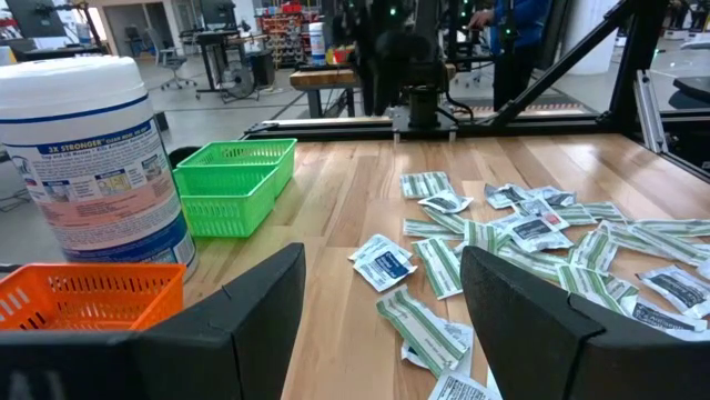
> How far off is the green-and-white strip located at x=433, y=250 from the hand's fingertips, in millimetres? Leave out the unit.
289
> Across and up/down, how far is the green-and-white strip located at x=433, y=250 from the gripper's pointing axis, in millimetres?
70 to the right, then 124 down
